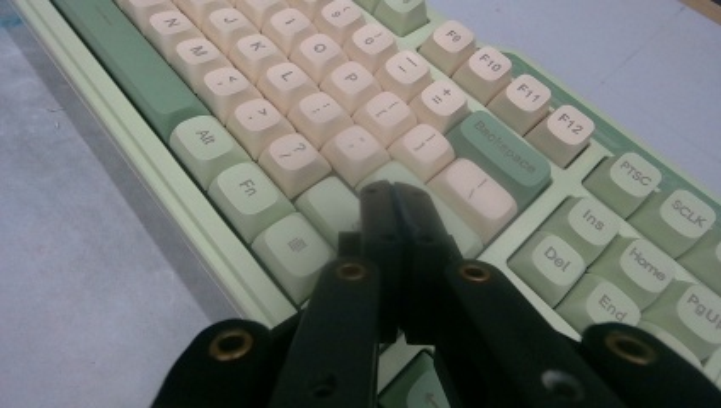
If I drew a straight line from the keyboard at (356, 128) to pixel (709, 167), how long would it be?
(A) 36.9 cm
(B) 130.5 cm
(C) 69.4 cm
(D) 19.6 cm

(D)

In this picture, how far from the camera is the keyboard at (356, 128)?
(A) 12.6 cm
(B) 3.3 cm
(C) 6.4 cm

(A)

I'd like the distance from the camera to pixel (169, 155).
(A) 11.9 cm
(B) 8.1 cm

(A)

From this vantage point, how far off is pixel (475, 102)?
(A) 14.3 cm
(B) 7.0 cm
(C) 3.5 cm

(A)

